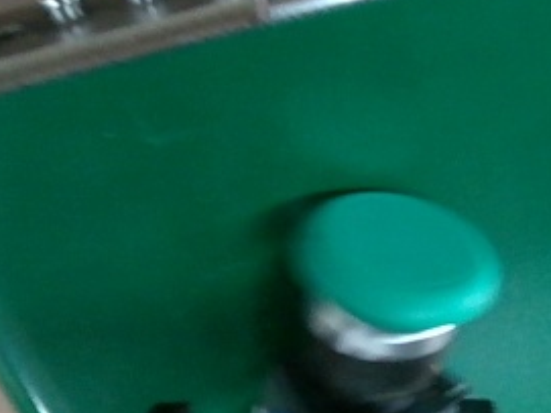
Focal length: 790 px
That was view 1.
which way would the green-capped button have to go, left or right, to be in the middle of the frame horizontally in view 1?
left

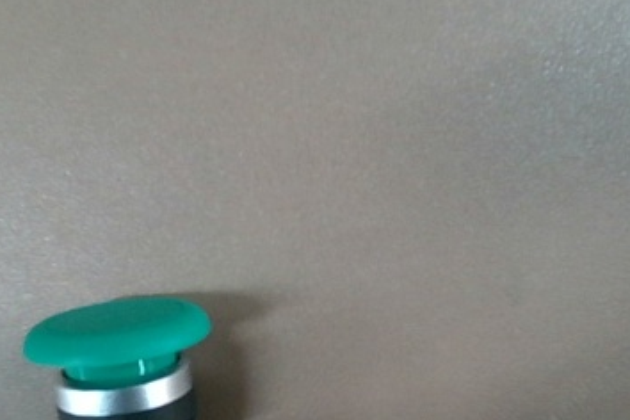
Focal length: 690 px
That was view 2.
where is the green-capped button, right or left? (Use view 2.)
left

